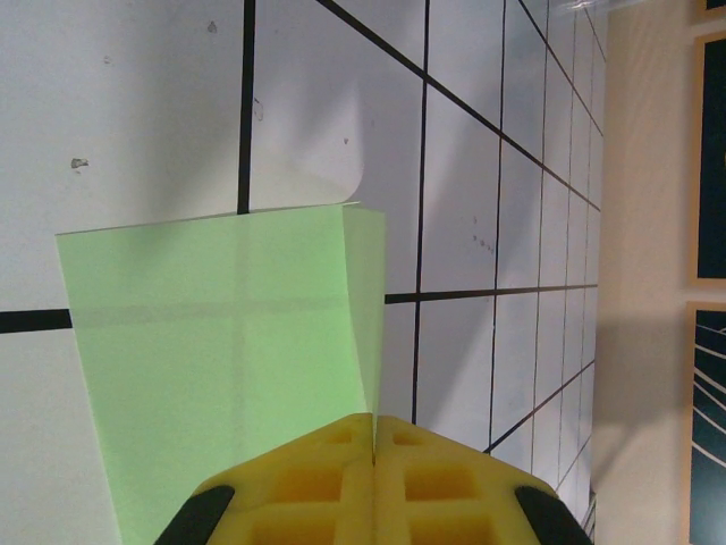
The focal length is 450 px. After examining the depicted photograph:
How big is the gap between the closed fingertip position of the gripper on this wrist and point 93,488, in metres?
0.059

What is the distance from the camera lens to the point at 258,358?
0.410 feet

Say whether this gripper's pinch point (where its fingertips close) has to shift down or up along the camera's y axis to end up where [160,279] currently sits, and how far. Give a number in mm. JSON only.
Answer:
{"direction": "up", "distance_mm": 33}

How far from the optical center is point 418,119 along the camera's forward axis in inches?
7.82

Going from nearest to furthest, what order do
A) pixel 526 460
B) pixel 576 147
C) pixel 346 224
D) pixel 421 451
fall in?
pixel 421 451, pixel 346 224, pixel 526 460, pixel 576 147

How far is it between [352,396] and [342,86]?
10.8cm

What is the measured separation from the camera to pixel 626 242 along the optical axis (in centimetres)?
62.9

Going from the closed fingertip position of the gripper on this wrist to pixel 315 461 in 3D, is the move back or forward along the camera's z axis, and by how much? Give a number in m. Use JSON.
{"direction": "back", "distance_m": 0.022}

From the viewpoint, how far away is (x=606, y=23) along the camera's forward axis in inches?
23.26

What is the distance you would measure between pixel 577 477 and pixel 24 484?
1.961 feet

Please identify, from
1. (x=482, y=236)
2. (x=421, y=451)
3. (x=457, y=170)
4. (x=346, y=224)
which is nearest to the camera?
(x=421, y=451)

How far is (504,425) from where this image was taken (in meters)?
0.307

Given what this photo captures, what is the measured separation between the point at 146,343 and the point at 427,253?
0.449 ft

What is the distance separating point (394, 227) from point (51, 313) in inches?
4.99

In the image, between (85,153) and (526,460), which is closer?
(85,153)

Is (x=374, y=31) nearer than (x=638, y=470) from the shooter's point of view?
Yes

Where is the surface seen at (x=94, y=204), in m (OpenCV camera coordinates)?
(-0.055, -0.015, 0.092)

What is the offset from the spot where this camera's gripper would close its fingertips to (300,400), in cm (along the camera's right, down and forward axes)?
(-2.0, 0.4, 4.3)

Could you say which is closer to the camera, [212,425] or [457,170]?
[212,425]

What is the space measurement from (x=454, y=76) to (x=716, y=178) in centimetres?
54.2

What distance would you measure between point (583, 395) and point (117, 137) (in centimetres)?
58.2

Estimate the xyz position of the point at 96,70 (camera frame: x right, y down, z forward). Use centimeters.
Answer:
(-5.5, -4.2, 9.2)

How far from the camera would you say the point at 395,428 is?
0.084 metres

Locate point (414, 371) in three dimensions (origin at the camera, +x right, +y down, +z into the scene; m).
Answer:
(0.024, 0.044, 0.203)

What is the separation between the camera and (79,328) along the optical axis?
9.1 centimetres

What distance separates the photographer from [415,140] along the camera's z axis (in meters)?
0.197

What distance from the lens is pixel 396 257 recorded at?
187 mm
